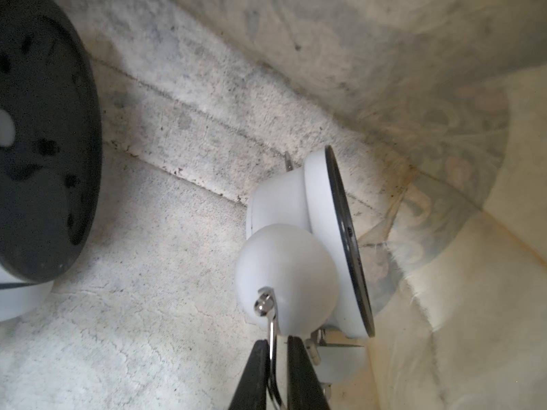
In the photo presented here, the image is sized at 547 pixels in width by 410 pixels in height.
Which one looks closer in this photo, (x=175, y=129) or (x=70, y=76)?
(x=70, y=76)

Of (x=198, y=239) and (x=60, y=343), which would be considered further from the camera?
(x=198, y=239)

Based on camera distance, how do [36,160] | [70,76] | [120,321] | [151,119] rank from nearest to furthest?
[36,160]
[70,76]
[120,321]
[151,119]

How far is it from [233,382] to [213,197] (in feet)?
0.440

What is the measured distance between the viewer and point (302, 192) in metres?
0.136

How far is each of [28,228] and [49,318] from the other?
0.067 m

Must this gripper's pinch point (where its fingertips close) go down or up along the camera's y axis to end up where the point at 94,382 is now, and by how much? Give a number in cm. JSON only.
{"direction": "down", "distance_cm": 4.4}

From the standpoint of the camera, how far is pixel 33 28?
104mm

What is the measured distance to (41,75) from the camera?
10.9cm

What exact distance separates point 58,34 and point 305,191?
0.142m

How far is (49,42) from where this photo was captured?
11.3 cm

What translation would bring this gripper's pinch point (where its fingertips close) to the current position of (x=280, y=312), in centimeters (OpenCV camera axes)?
(-0.1, -1.2, 0.1)

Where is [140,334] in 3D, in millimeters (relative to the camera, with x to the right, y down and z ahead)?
(-88, 81, 152)

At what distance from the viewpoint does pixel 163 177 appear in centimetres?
18.8

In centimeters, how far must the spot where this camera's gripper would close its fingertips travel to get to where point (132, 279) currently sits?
12.3

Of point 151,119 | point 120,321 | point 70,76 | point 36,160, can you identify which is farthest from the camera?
point 151,119

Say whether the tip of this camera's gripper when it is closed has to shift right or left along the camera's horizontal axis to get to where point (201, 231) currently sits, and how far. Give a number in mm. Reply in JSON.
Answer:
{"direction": "left", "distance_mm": 63}

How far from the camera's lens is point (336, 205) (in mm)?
122

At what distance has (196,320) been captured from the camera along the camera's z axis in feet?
0.557

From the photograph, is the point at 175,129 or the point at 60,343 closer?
the point at 60,343

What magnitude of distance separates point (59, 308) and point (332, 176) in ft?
0.588

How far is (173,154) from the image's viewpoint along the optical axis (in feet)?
0.616

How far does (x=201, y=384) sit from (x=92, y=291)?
0.093 meters

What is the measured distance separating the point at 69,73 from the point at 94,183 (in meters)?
0.058

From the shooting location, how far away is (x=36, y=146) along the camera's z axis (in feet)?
0.348

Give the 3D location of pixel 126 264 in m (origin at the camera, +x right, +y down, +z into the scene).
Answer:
(-0.103, 0.040, 0.163)

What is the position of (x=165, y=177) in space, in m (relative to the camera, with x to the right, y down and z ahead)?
(-0.087, -0.020, 0.189)
